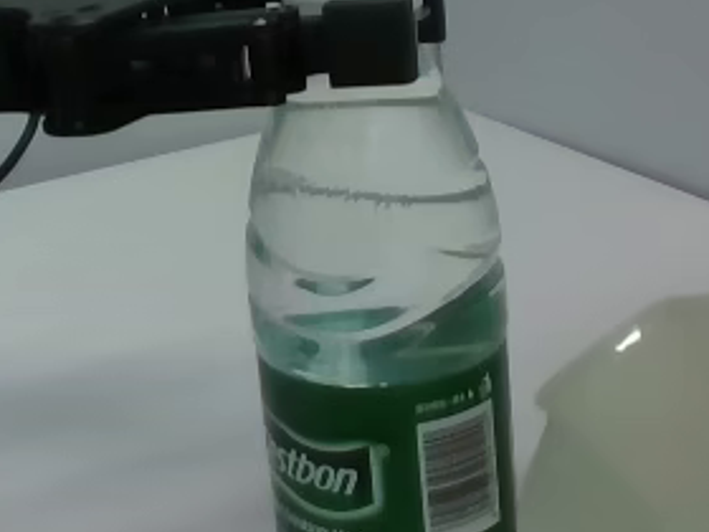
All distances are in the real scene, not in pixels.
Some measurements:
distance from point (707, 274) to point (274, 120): 11.8 inches.
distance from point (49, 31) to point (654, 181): 17.0 inches.
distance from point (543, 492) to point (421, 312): 2.2 inches.
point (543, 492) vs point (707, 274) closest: Point (543, 492).
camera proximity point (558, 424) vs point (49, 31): Point (49, 31).
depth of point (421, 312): 13.5 inches.
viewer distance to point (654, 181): 28.0 inches.
